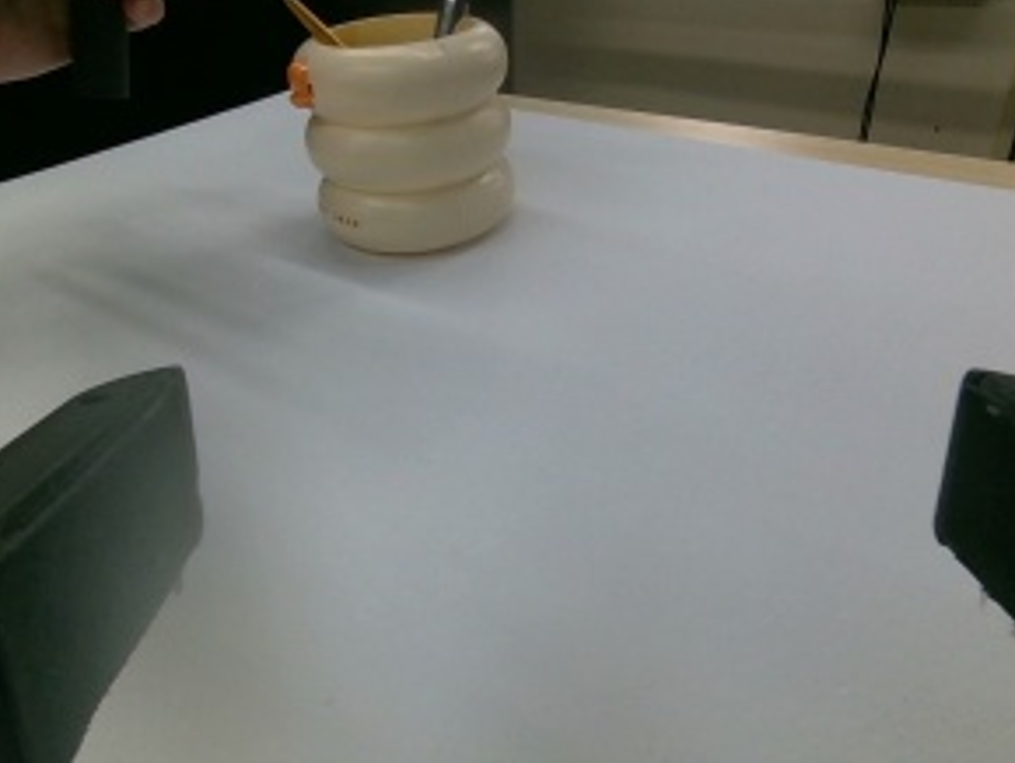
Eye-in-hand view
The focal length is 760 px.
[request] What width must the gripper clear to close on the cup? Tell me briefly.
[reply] 9.7 cm wide.
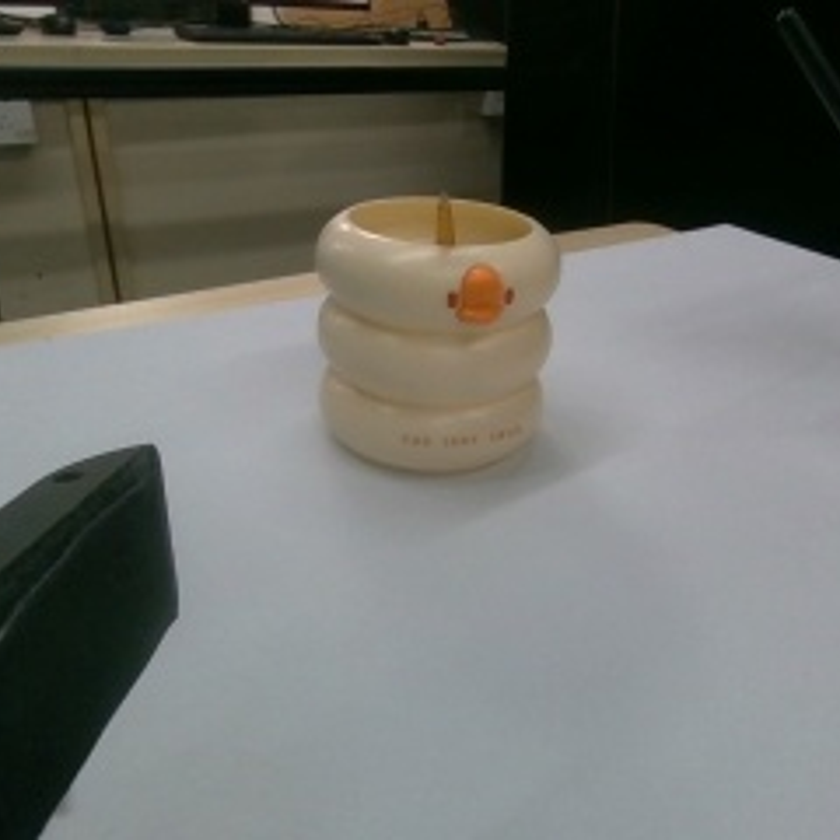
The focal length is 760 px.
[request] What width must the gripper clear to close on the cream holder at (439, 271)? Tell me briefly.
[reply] 9.7 cm wide.
